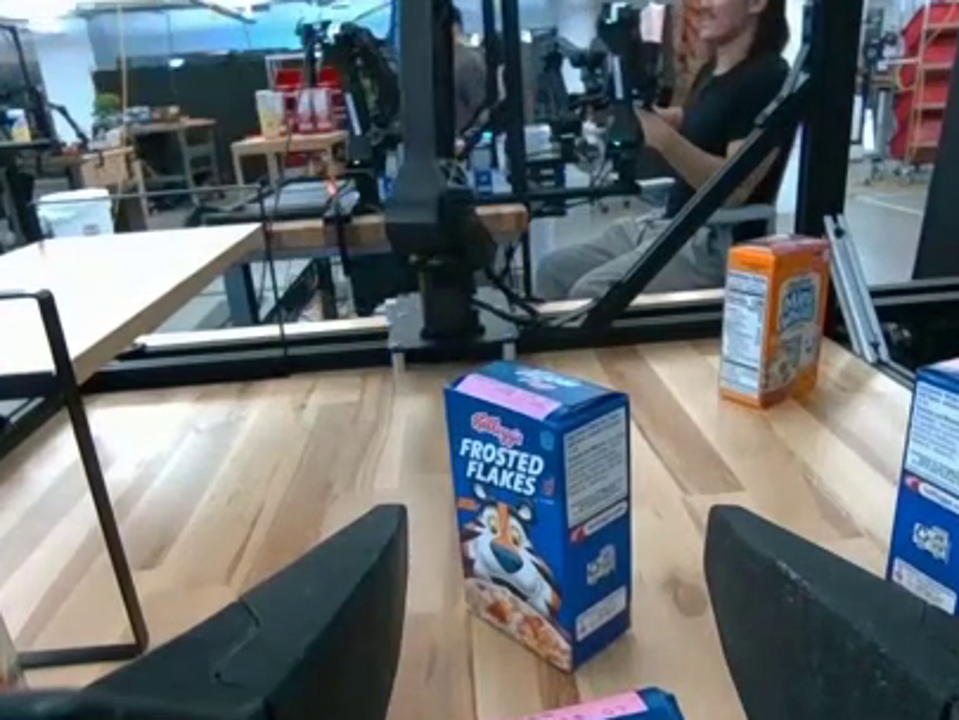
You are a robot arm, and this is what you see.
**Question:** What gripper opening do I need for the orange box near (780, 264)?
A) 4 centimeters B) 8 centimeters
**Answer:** B

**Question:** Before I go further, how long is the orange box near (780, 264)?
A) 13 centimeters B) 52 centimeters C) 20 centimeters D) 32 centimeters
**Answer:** A

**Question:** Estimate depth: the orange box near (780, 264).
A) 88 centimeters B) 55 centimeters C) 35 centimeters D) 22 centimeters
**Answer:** B

